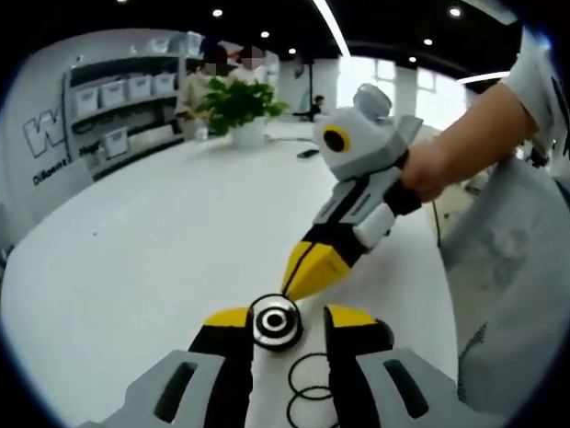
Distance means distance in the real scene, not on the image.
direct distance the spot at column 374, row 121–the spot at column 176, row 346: 26 cm.
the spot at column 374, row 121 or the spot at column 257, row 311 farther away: The spot at column 257, row 311.
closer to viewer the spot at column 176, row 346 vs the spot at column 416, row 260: The spot at column 176, row 346.
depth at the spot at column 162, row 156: 79 cm.
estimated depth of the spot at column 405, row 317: 15 cm.
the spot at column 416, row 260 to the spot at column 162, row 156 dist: 103 cm.
